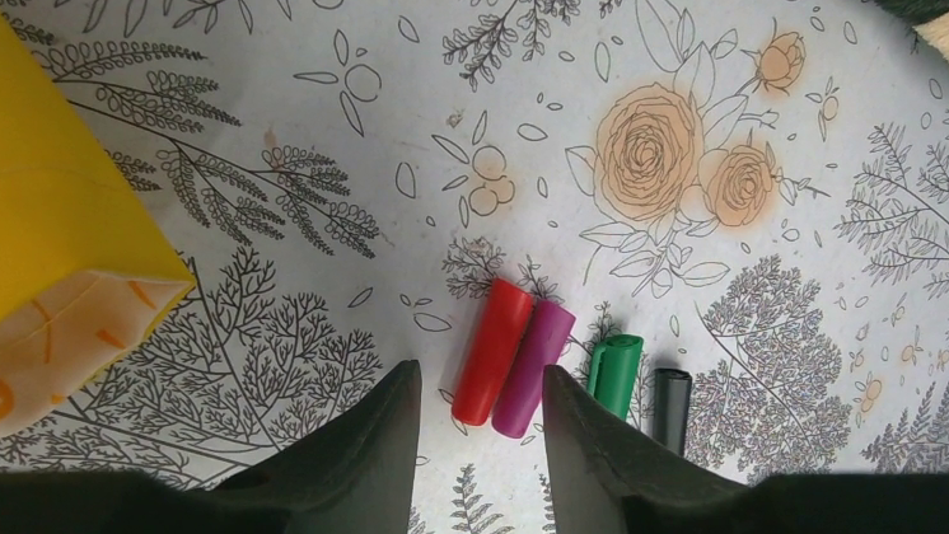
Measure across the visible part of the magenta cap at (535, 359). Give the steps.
Physical size ≈ 4.1 cm
Edge pixels: (505, 435), (558, 306)
Apparent size = √((558 - 505)² + (435 - 306)²) = 139 px
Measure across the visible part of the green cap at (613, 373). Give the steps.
Physical size ≈ 1.4 cm
Edge pixels: (591, 368), (635, 379)
Apparent size = √((635 - 591)² + (379 - 368)²) = 45 px
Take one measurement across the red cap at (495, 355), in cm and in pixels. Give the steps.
Physical size ≈ 1.2 cm
Edge pixels: (473, 348), (511, 361)
Apparent size = √((511 - 473)² + (361 - 348)²) = 40 px
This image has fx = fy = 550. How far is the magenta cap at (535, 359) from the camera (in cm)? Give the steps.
Depth = focal length × physical size / apparent size = 550 × 4.1 / 139 = 16.2 cm
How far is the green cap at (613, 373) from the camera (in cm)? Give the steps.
Depth = focal length × physical size / apparent size = 550 × 1.4 / 45 = 17.1 cm
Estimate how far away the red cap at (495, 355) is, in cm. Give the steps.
Depth = focal length × physical size / apparent size = 550 × 1.2 / 40 = 16.5 cm
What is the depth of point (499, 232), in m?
0.149
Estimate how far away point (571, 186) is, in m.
0.154
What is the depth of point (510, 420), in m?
0.158
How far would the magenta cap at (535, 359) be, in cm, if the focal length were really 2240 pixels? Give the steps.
Depth = focal length × physical size / apparent size = 2240 × 4.1 / 139 = 66.1 cm
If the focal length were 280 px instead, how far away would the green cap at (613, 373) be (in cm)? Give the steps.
Depth = focal length × physical size / apparent size = 280 × 1.4 / 45 = 8.7 cm
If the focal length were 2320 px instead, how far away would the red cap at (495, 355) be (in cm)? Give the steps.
Depth = focal length × physical size / apparent size = 2320 × 1.2 / 40 = 69.6 cm
